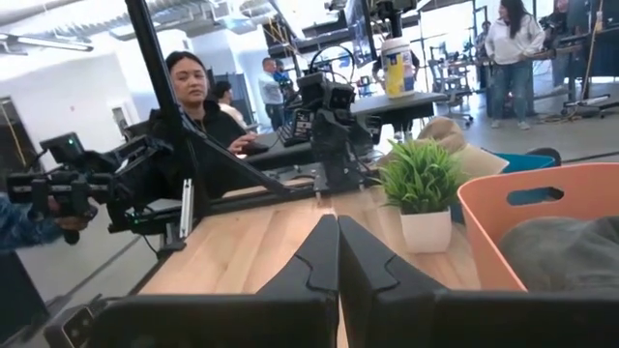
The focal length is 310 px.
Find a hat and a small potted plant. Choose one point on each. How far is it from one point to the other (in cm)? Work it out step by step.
Hat: at (482, 163), depth ≈ 53.4 cm
Small potted plant: at (422, 179), depth ≈ 42.0 cm
Gap in the image plane ≈ 14.7 cm
Depth gap = 53.4 − 42.0 = 11.4 cm
Straight-line distance = √(gap in the image plane² + depth gap²) = √(14.7² + 11.4²) = 18.6 cm
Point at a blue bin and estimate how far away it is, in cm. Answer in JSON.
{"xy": [523, 162], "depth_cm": 57.7}
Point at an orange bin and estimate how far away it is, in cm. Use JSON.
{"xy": [587, 182], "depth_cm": 36.1}
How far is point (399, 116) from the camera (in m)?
1.064
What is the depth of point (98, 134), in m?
4.327
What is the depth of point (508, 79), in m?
4.108
